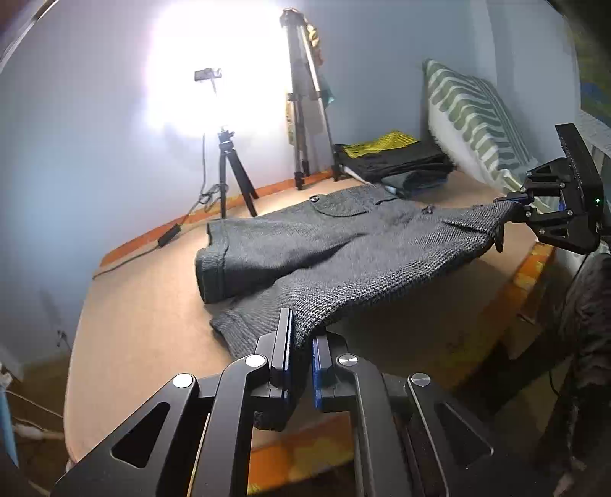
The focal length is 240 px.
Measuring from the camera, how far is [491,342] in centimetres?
22.0

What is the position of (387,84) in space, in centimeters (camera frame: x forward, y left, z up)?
(52.0, -25.2, 50.7)

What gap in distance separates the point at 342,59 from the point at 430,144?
0.33 meters

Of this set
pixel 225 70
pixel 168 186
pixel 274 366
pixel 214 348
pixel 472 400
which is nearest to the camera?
pixel 274 366

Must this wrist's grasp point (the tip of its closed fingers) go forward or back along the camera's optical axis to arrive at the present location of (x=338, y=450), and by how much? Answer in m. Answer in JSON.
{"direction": "forward", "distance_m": 0.036}

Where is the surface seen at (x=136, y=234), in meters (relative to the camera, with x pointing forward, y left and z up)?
(0.512, 0.445, 0.060)

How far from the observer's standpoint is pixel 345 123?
0.56m

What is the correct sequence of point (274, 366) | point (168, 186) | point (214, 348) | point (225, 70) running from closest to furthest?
point (274, 366)
point (214, 348)
point (225, 70)
point (168, 186)

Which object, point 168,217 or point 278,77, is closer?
point 278,77

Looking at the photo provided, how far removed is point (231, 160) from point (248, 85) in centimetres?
17.8

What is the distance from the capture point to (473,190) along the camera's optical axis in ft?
1.78

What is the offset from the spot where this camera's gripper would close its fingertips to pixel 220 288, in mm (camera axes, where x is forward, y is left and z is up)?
(150, 103, -5)

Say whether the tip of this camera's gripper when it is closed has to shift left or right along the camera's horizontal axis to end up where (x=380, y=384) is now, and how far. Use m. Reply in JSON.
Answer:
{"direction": "right", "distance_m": 0.025}

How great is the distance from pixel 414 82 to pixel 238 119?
22.83 inches

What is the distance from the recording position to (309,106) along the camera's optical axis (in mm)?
495

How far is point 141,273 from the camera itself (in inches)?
16.46

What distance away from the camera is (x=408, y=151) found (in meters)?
0.52

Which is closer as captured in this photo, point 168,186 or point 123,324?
point 123,324

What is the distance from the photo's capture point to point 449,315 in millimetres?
268

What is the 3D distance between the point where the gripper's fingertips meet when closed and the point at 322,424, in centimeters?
14.7

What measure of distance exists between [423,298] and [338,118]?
0.50 m

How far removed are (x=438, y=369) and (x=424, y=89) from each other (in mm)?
831

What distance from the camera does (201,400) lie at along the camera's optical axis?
6.2cm

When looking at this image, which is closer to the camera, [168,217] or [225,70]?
[225,70]

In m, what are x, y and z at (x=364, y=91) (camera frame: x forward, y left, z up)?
(0.513, -0.170, 0.456)

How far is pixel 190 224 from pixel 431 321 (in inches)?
22.04

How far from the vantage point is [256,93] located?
421 millimetres
